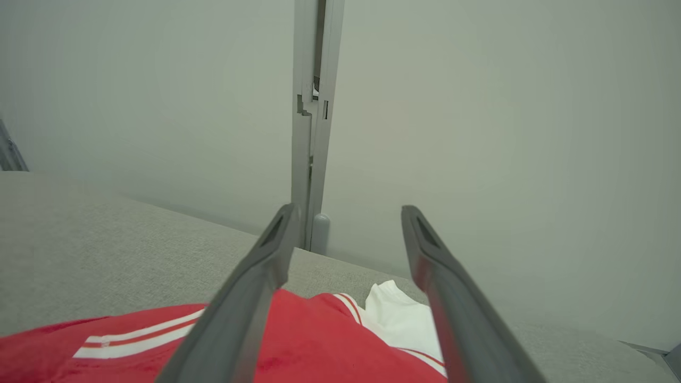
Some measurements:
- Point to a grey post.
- (312, 132)
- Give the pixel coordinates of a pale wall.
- (478, 132)
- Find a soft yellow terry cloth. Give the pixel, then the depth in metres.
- I can't see the soft yellow terry cloth here.
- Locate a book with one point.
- This photo doesn't show any book.
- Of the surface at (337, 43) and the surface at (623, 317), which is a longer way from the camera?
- The surface at (623, 317)
